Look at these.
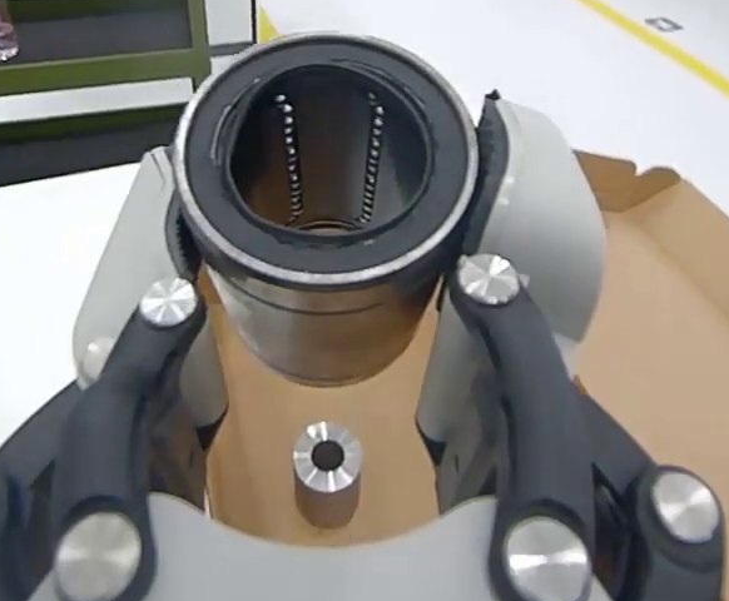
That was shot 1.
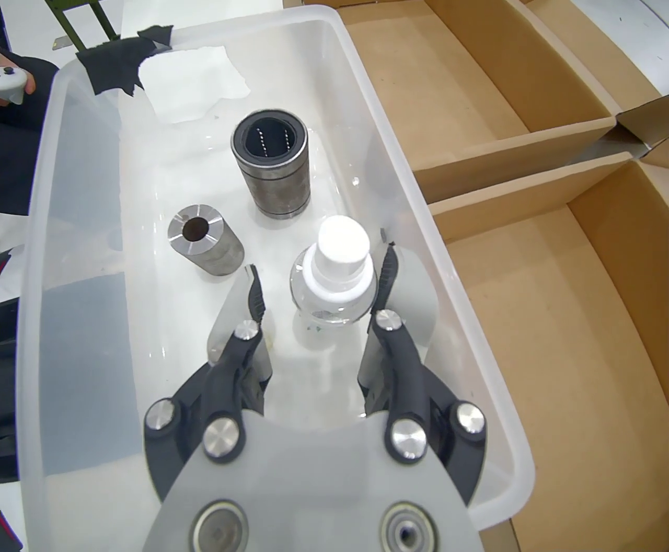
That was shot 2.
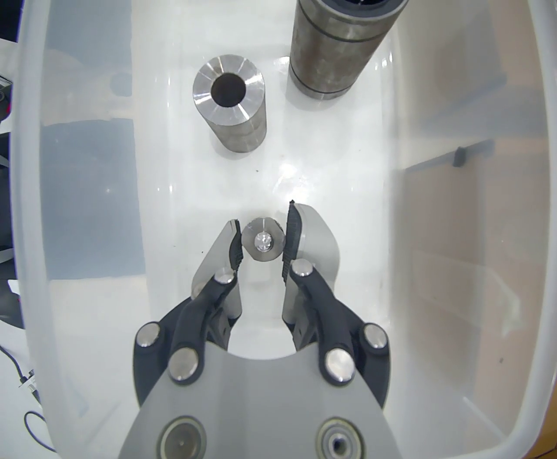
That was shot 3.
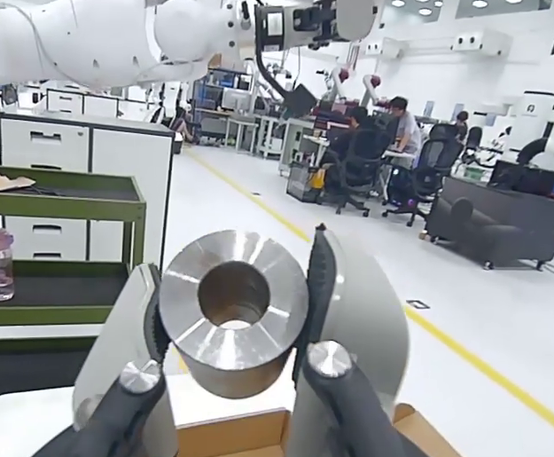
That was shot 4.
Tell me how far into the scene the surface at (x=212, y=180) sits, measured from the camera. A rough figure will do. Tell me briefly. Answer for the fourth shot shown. Approximately 4485 millimeters.
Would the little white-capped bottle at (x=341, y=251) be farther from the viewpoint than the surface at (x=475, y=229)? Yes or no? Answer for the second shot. No.
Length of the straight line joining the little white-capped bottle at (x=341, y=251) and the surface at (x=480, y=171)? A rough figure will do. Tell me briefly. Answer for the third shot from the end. I'd say 180 millimeters.
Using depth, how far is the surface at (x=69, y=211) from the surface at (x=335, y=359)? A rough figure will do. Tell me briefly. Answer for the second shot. Estimated: 194 millimeters.
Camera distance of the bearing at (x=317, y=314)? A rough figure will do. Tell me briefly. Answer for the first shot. Around 102 millimeters.
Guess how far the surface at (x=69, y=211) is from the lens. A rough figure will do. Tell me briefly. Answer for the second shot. 135 millimeters or so.
